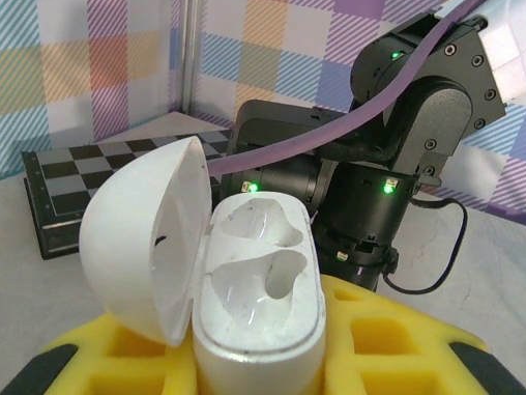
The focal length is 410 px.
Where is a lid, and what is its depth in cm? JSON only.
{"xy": [145, 221], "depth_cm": 5.4}
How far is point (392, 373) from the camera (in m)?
0.055
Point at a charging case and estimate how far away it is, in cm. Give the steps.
Pixel: (166, 262)
Edges: (105, 182), (324, 349)
Span in pixels = sqrt((324 - 105)**2 + (349 - 182)**2) = 275 px
Physical span ~ 4.0 cm
Distance from the camera = focal length * physical span / span in pixels = 410 * 4.0 / 275 = 6.0 cm
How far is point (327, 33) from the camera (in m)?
0.754
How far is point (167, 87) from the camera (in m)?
0.876
